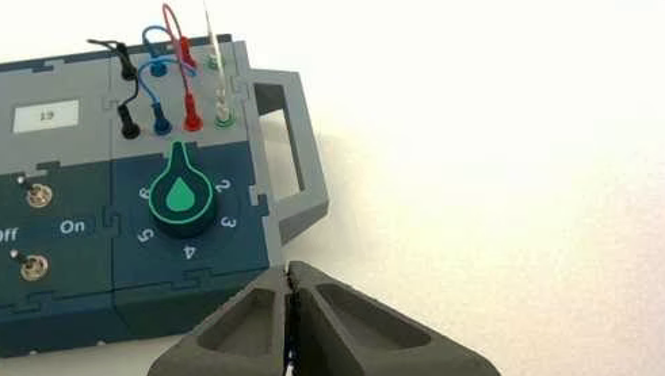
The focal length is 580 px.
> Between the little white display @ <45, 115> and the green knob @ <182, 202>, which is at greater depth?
the little white display
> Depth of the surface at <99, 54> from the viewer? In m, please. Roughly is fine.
0.44 m
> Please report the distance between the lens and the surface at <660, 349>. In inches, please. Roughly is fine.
18 in
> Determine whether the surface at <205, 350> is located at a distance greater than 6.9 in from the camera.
nope
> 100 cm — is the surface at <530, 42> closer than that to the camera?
yep
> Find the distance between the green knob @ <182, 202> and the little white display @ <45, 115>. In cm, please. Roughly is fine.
15 cm
